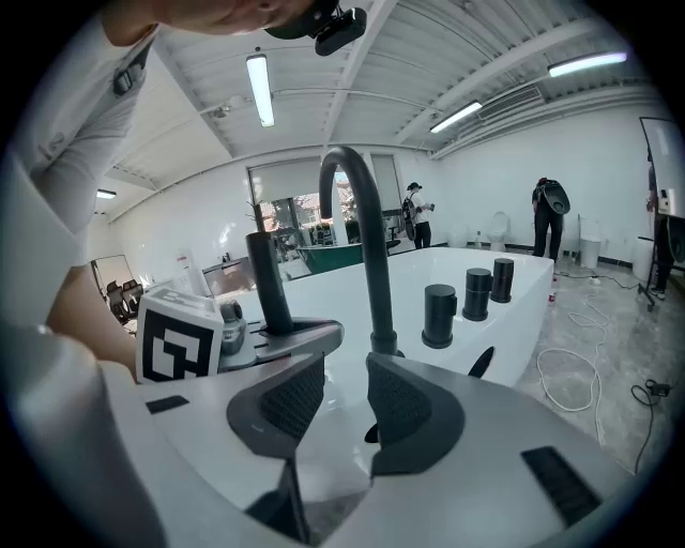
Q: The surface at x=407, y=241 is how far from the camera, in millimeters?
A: Close to 3871 millimeters.
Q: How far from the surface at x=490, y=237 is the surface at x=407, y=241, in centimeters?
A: I get 189.5 centimeters.
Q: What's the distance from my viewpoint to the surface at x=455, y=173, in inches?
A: It's 129.1 inches away.
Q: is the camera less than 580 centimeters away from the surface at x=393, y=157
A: yes
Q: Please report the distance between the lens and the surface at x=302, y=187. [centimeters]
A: Around 312.7 centimeters.
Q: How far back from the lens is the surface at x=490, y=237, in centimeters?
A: Estimated at 252.5 centimeters.
